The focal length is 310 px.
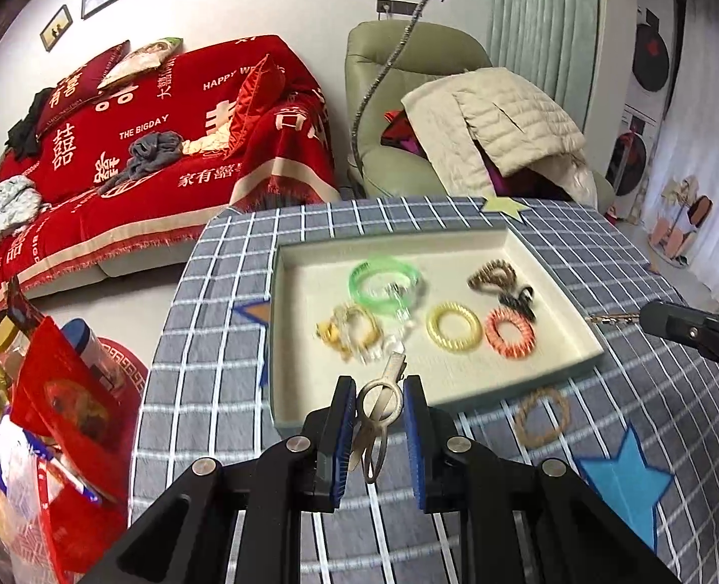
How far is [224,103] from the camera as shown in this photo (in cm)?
116.7

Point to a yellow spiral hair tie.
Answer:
[455, 326]

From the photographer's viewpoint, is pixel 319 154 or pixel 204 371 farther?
pixel 319 154

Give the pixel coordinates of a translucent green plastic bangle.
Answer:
[384, 283]

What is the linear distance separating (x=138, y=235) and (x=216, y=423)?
1029mm

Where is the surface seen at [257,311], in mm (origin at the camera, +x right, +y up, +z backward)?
(-105, -19, -307)

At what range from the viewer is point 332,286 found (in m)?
0.331

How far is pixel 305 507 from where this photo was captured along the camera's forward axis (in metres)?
0.065

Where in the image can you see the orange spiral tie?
(510, 332)

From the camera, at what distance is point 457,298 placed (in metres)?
0.314

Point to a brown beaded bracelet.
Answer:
(492, 276)

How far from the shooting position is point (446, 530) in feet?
0.505

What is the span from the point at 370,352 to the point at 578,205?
0.575 metres

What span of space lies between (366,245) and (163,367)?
0.255 metres

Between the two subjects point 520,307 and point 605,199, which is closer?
point 520,307

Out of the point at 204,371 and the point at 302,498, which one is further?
the point at 204,371

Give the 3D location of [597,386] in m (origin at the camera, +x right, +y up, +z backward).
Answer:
(0.229, -0.090, -0.224)

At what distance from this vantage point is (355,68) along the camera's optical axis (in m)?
1.008

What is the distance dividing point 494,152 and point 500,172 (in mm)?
54

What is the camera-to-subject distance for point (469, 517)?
0.165 ft

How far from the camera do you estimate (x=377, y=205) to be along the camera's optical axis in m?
0.469

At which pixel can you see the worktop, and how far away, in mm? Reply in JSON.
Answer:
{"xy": [628, 273], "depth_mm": 355}
